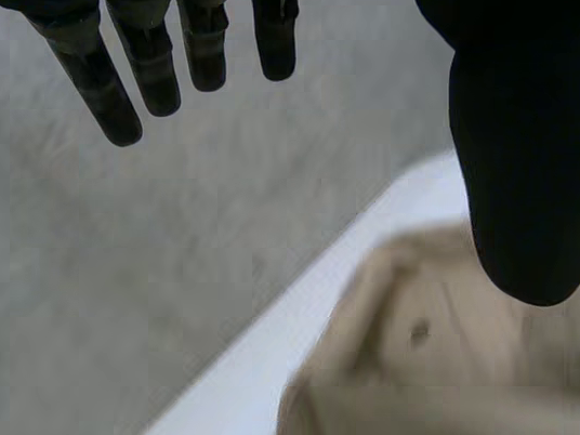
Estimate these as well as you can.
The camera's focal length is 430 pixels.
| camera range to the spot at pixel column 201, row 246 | 69.3 cm |
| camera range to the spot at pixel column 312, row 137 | 84.8 cm |
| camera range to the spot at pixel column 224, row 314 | 69.3 cm |
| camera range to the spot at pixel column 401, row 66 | 101.5 cm |
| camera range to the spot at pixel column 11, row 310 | 54.3 cm |
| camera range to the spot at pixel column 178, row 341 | 64.7 cm |
